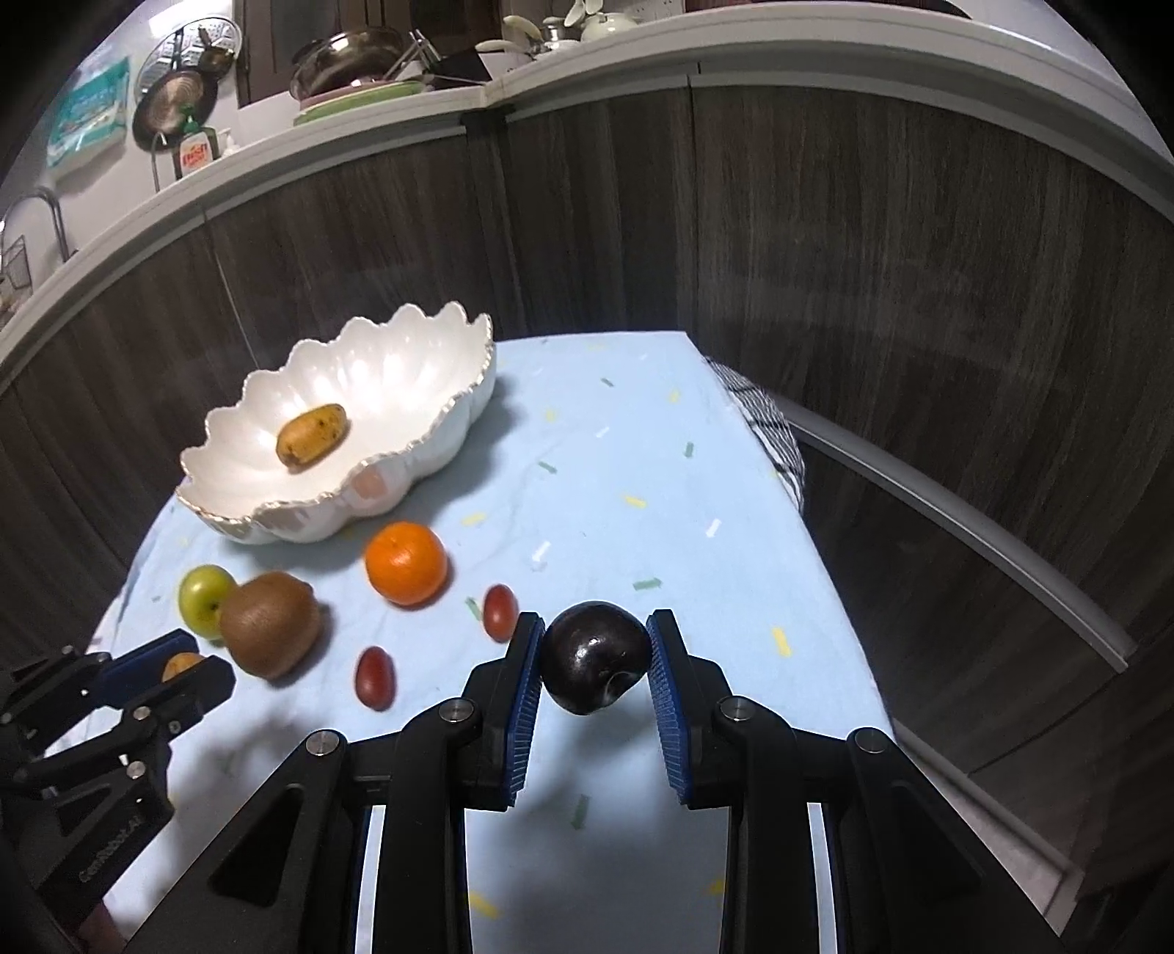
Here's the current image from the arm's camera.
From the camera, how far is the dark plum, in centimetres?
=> about 10.1cm
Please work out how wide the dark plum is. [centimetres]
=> about 2.8cm
